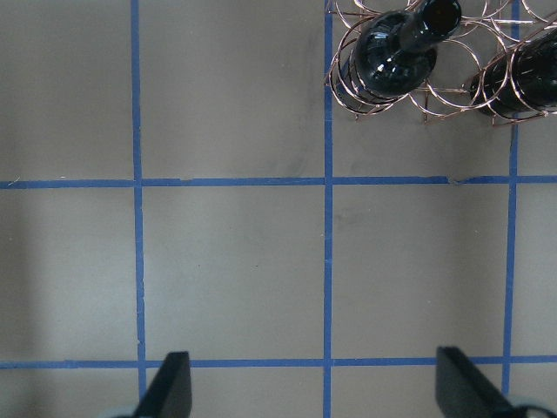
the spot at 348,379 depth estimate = 53.4 cm
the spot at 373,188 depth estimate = 51.7 cm
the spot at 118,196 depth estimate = 51.6 cm
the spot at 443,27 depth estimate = 25.5 cm
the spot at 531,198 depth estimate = 51.8 cm
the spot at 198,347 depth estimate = 53.0 cm
